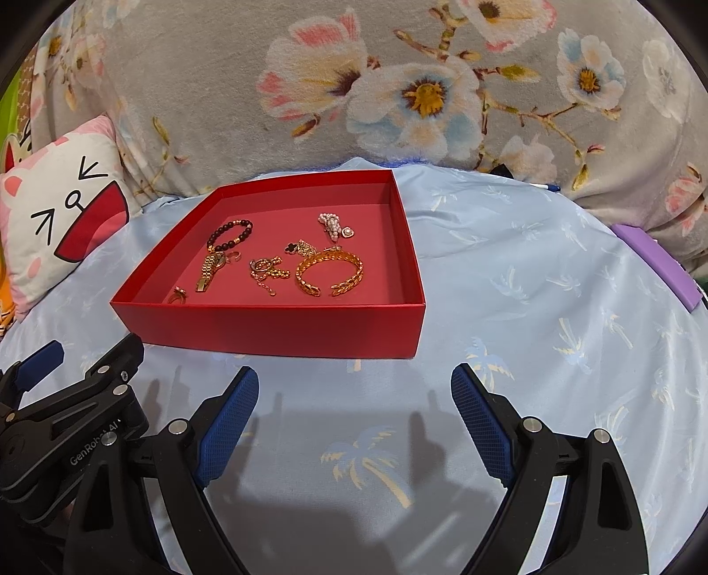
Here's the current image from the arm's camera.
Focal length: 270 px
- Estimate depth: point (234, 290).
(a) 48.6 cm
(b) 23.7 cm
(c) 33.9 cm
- (b)
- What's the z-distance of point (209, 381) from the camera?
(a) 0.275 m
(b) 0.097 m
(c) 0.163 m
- (c)
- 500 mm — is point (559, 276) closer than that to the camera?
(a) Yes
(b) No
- (a)
